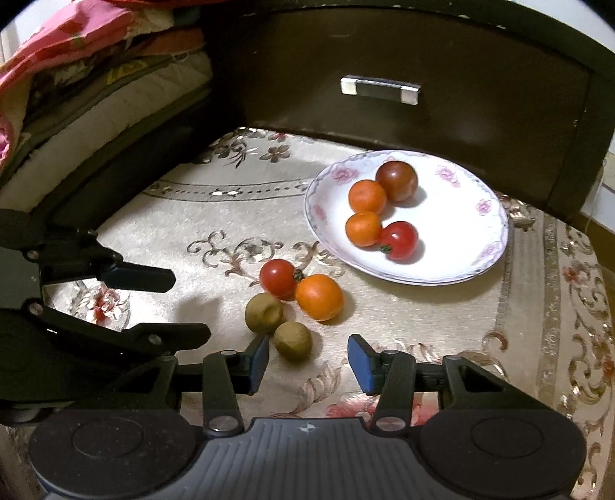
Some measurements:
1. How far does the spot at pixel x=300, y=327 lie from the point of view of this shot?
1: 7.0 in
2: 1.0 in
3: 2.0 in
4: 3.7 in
1: 7.0 in
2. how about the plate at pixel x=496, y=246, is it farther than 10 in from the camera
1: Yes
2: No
2: No
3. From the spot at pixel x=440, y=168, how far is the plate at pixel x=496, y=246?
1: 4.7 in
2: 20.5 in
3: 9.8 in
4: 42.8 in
1: 4.7 in
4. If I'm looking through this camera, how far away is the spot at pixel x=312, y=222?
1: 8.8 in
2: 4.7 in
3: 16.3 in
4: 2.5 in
1: 8.8 in
